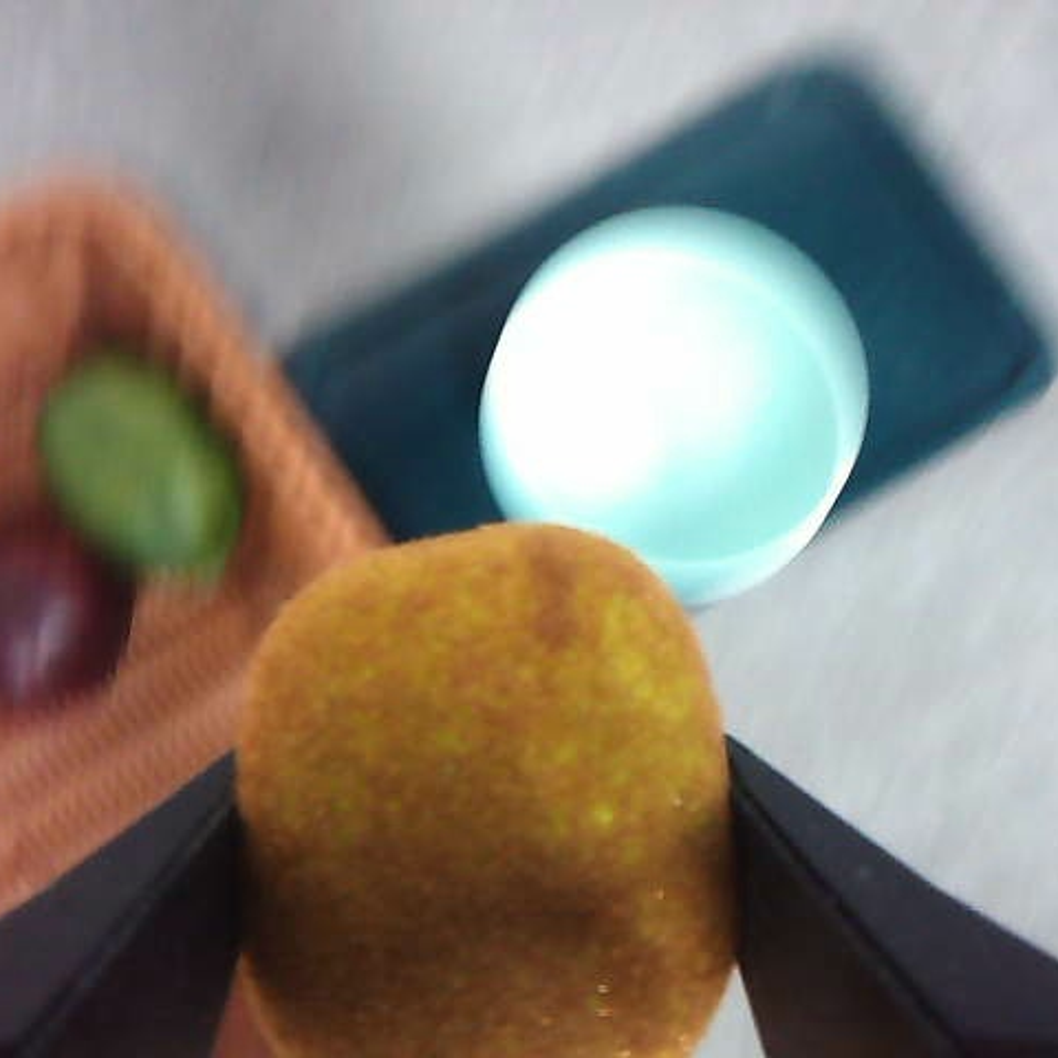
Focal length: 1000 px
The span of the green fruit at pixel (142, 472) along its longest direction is 7.6 cm.
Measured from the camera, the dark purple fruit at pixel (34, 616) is 30.3 cm away.
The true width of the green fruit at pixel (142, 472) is 5.3 cm.
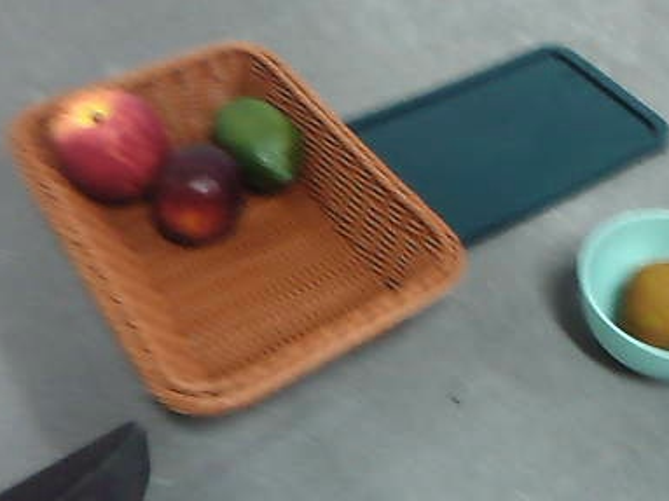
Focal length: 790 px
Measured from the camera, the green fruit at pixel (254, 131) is 54.8 cm away.
